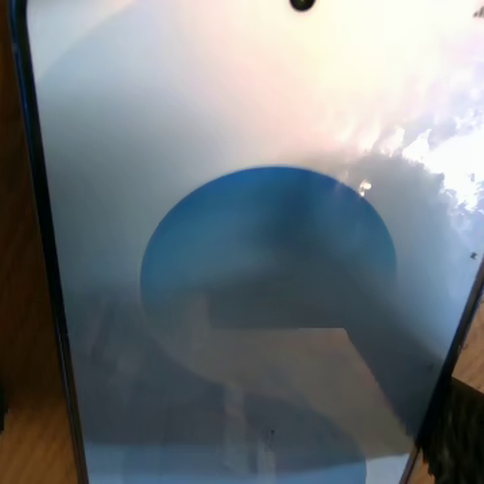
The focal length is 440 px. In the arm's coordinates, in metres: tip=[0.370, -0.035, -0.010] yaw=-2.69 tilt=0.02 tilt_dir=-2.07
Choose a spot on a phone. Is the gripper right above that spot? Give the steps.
Phone: at (285, 143)
Going straight down, the gripper lands at: (211, 397)
Gap right in the picture ≈ 0.012 m
Gap up in the picture ≈ 0.056 m
Picture right, in the arm's axes = (cos(yaw), sin(yaw)) = (cos(-2.69), sin(-2.69)) = (-0.900, -0.436)
Picture up, in the arm's axes = (-sin(yaw), cos(yaw)) = (0.436, -0.900)
Move = gap right × picture right + gap up × picture up = 0.012 × (-0.900, -0.436) + 0.056 × (0.436, -0.900) = (0.014, -0.056) m
Target = tip + move = (0.370, -0.035) + (0.014, -0.056) = (0.384, -0.091) m
Length of the move = √(0.014² + (-0.056)²) = 0.058 m
Lined up (within 0.02 m)? 0.058 ≥ 0.02, so no
